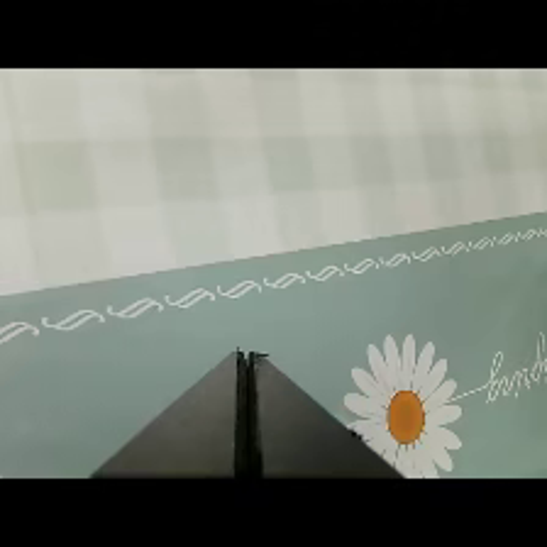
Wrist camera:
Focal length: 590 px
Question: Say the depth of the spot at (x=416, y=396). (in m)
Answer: 0.436 metres.

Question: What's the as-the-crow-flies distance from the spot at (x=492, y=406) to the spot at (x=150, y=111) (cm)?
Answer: 35.1 centimetres.

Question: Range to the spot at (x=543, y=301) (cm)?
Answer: 53.1 centimetres.

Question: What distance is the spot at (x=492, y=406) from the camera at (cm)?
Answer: 47.8 centimetres.

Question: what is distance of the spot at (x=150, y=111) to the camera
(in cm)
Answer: 34.6 centimetres.

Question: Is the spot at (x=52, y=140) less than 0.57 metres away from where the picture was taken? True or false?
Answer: True.

